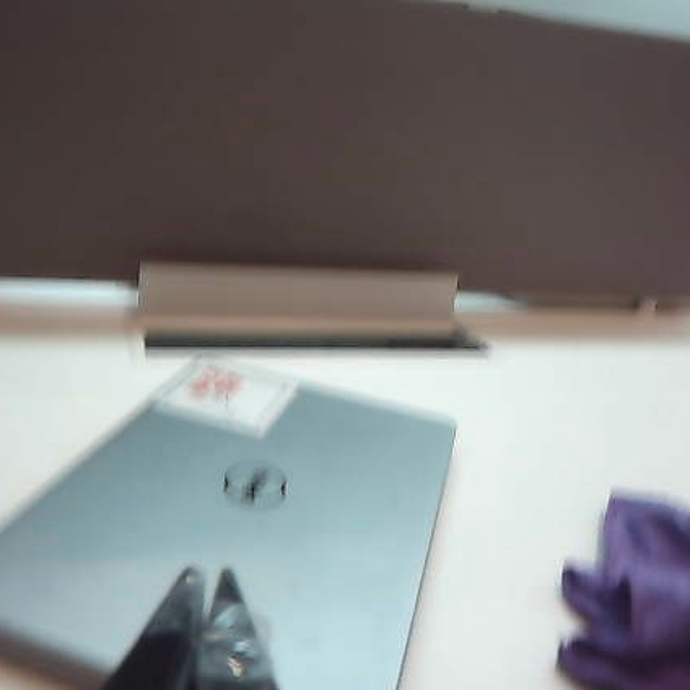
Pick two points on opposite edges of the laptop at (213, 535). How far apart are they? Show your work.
Physical size ≈ 22.5 cm
Endpoints: (42, 496), (419, 584)
Apparent size = sqrt((419 - 42)^2 + (584 - 496)^2) = 387 px
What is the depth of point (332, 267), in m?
0.886
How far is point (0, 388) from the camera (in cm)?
60.8
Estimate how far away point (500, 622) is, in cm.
42.0
